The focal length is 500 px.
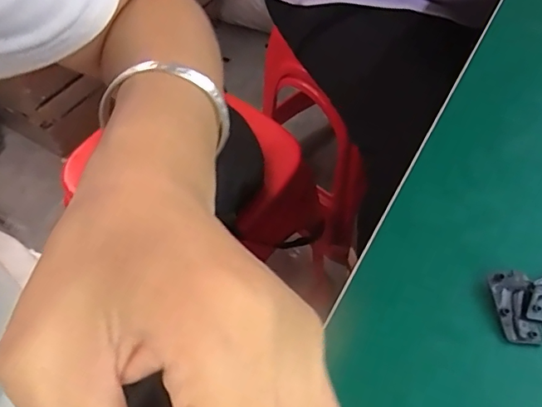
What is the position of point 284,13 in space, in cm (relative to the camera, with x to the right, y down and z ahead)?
(1.9, -26.7, 70.2)

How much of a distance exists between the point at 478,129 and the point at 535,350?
14.1 cm

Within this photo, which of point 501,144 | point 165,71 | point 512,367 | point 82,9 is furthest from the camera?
point 501,144

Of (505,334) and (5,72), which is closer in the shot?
(505,334)

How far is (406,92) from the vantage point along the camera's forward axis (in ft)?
1.608

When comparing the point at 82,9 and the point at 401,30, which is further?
the point at 401,30

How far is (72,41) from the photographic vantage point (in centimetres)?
26.9

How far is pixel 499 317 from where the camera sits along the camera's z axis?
8.70 inches

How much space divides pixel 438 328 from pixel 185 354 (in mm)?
152

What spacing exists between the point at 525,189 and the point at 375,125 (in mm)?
305

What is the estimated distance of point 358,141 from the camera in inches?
23.43

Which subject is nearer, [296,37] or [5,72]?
[5,72]

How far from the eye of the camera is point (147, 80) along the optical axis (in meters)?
0.232

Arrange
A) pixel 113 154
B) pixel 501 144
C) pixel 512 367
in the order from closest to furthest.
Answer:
pixel 113 154, pixel 512 367, pixel 501 144

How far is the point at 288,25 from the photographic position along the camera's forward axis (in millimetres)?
703

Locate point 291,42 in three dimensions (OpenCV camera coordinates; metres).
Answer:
(0.030, -0.229, 0.712)

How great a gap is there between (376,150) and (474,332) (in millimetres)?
385

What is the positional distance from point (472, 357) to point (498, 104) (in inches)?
6.87

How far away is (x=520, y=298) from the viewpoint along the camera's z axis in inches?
8.74

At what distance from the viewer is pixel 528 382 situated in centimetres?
20.6

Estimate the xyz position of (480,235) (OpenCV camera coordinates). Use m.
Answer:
(0.107, 0.016, 0.249)

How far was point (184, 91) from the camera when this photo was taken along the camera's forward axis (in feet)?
0.773

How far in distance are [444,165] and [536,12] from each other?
17.9 cm
